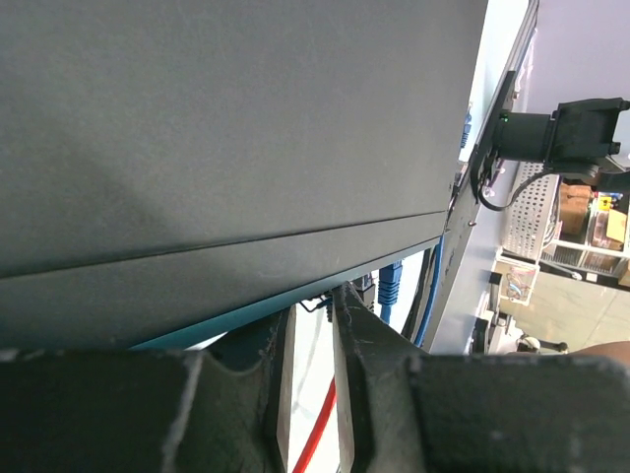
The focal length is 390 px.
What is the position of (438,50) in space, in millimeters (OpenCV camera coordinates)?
(50, -79, 159)

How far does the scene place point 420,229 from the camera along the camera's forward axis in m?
0.192

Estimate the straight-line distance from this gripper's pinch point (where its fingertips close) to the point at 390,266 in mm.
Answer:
69

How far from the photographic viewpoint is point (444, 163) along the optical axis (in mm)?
202

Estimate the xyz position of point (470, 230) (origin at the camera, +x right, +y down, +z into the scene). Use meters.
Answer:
(0.207, -0.013, 0.524)

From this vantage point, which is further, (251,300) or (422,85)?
(422,85)

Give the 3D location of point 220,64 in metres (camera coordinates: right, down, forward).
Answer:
(-0.017, -0.031, 0.068)

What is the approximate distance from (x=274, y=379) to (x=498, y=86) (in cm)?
55.6

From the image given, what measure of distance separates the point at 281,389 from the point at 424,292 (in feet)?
1.106

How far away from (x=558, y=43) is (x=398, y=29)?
0.741m

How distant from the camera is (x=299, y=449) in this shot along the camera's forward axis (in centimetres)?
22.4

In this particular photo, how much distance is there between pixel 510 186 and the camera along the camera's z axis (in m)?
0.839

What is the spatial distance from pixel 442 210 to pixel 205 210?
6.84 inches

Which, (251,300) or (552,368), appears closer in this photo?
(552,368)

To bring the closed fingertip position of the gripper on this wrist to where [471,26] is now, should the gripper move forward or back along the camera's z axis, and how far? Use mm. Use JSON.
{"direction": "forward", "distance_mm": 41}

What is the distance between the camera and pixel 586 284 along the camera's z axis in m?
3.625

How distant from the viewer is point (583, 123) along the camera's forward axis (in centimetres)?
44.0

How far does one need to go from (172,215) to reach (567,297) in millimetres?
4417

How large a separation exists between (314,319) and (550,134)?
0.427 m

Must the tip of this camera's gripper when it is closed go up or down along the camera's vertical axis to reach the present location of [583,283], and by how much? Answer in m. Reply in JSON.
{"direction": "down", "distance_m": 0.399}

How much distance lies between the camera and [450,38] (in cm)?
16.8

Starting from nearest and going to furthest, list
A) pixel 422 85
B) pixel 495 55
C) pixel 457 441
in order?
pixel 457 441, pixel 422 85, pixel 495 55

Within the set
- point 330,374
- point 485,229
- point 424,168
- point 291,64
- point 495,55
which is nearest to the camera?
point 291,64

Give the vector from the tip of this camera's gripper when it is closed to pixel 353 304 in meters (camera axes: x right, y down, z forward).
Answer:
(0.012, 0.001, -0.038)

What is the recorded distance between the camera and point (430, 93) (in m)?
0.162

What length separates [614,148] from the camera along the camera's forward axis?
1.366 feet

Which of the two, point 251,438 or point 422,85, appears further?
point 422,85
